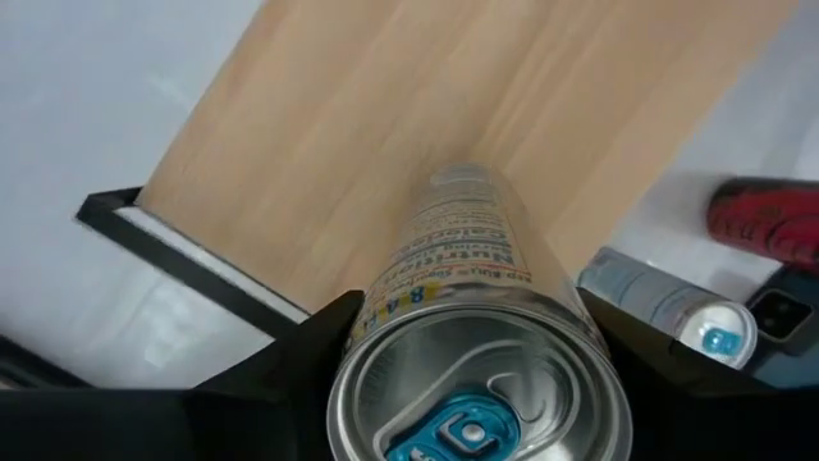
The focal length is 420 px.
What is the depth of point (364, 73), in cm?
18.1
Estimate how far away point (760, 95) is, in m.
0.355
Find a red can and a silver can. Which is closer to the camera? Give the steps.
Red can: pixel (763, 210), depth ≈ 31.4 cm
Silver can: pixel (476, 379), depth ≈ 7.2 cm
Depths: 7.2 < 31.4
Closer: silver can
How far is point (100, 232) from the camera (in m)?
0.154
